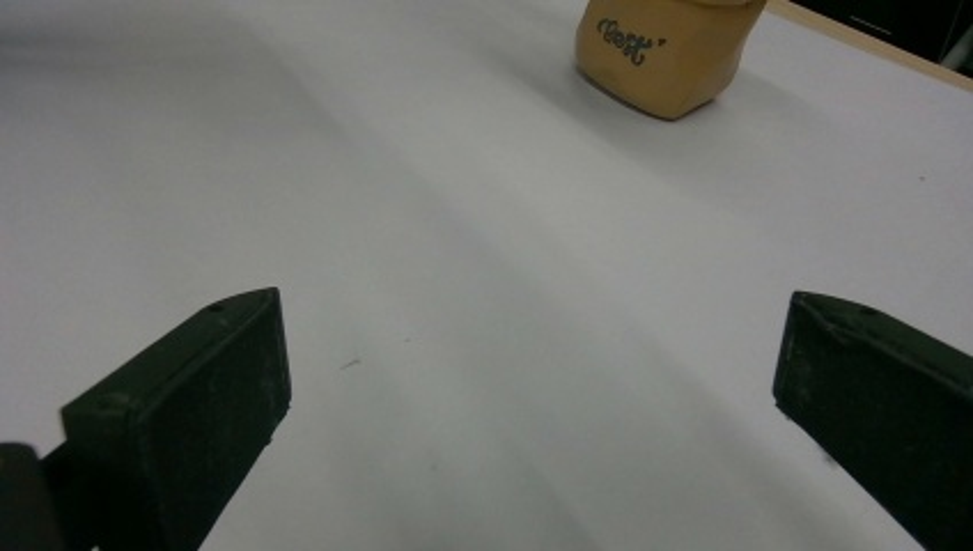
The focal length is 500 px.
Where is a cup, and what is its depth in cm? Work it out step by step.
Position in the image: (664, 53)
Opposite edges: (577, 60), (737, 60)
Size in the image = 737 - 577 = 160 px
Real size ≈ 7.9 cm
Distance from the camera = focal length · real size / size in the image = 500 · 7.9 / 160 = 24.7 cm
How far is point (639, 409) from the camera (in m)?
0.15
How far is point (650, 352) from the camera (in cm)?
16.7
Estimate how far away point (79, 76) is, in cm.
24.5
